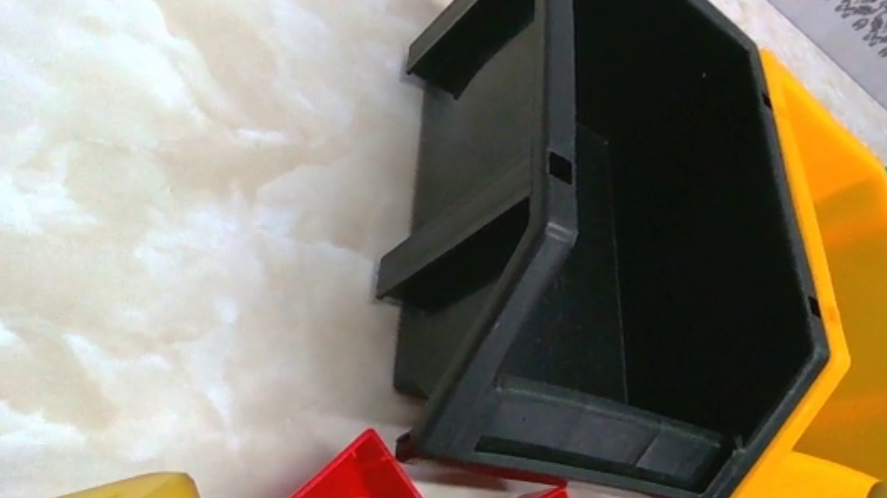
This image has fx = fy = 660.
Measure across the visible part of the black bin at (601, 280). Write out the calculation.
True size: about 12.9 cm
Opposite edges: (420, 157), (791, 208)
Apparent size = sqrt((791 - 420)^2 + (208 - 157)^2) = 374 px
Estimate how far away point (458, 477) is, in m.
0.194
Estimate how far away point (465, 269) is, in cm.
17.1
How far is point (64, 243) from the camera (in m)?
0.148
